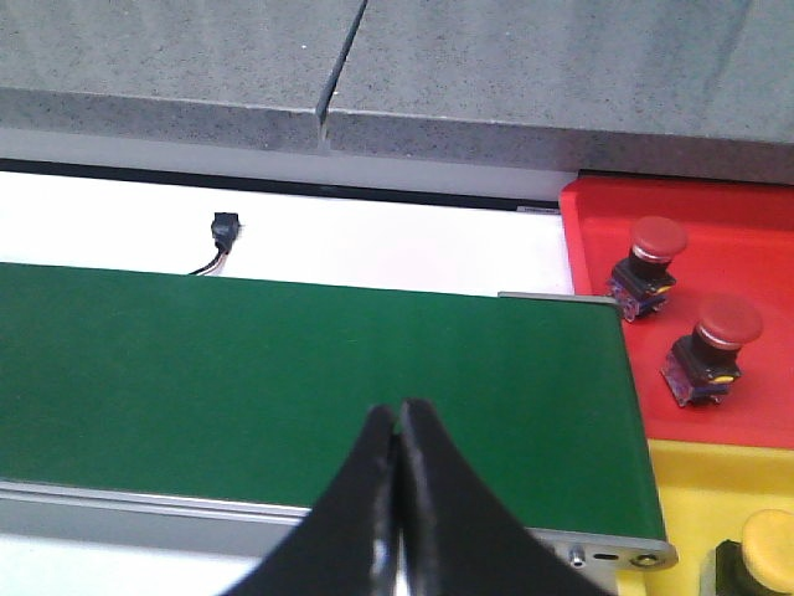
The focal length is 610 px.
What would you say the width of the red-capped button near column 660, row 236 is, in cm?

3.6cm.

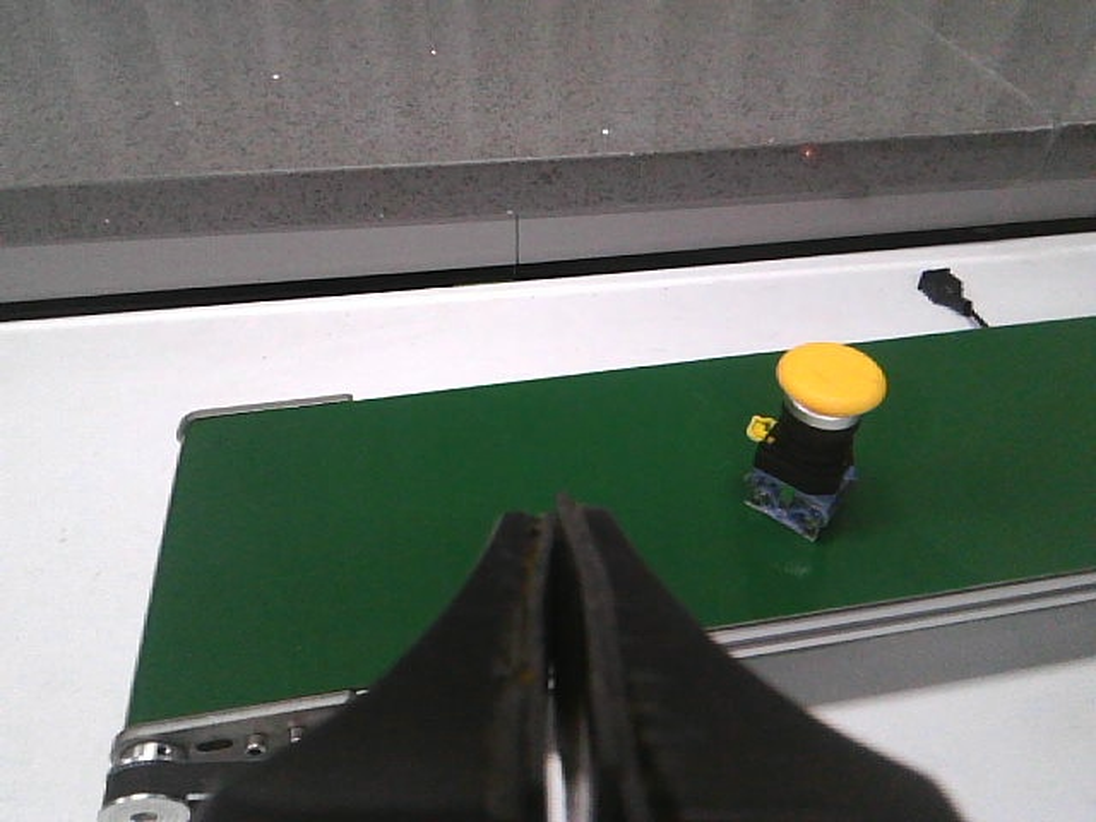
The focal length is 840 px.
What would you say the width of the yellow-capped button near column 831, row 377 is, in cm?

3.8cm.

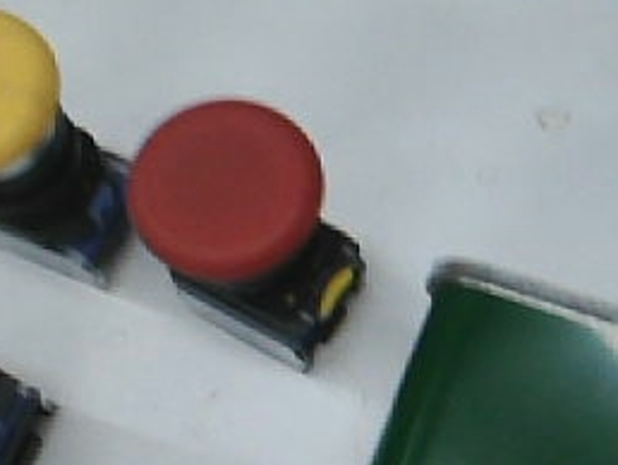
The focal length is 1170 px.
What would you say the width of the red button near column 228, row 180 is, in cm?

3.7cm.

